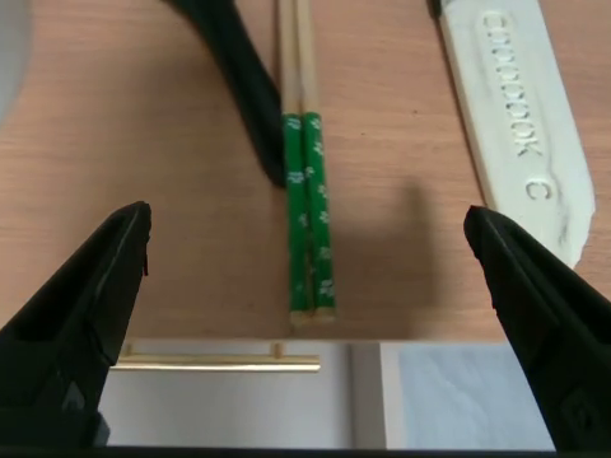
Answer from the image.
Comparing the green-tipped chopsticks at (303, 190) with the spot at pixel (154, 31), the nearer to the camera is the green-tipped chopsticks at (303, 190).
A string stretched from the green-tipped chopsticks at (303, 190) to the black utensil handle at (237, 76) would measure 6.0 cm.
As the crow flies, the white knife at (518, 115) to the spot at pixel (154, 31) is 17.6 cm.
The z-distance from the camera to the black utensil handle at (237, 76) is 18.0 cm.
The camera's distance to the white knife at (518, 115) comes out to 19.5 cm.
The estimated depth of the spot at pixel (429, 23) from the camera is 21.8 cm.
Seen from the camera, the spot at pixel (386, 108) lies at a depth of 19.8 cm.
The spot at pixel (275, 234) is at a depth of 17.2 cm.
